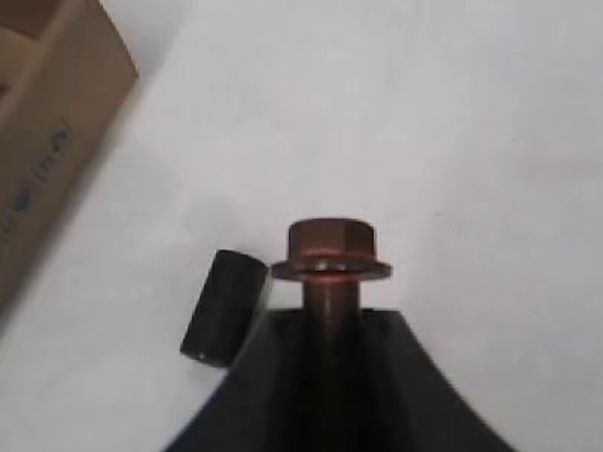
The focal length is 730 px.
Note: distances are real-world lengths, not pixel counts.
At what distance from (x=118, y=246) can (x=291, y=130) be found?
2.91 inches

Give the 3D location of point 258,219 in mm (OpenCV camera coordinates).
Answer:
(-15, -2, 261)

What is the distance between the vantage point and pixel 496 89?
0.268m

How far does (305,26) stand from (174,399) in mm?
145

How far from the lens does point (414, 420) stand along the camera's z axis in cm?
8.4

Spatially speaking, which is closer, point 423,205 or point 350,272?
point 350,272

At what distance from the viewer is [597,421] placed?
0.237 m

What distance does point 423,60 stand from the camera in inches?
10.77

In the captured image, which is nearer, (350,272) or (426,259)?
(350,272)

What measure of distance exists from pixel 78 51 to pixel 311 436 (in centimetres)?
16.8

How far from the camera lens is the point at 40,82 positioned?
0.223m

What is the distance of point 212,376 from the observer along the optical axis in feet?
0.812

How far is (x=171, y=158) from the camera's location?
26.9 cm

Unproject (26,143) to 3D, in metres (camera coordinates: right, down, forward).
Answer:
(-0.085, -0.026, 0.229)

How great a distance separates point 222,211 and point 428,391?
0.180 m

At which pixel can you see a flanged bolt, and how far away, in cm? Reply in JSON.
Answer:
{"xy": [329, 249], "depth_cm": 11.1}

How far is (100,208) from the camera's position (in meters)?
0.265
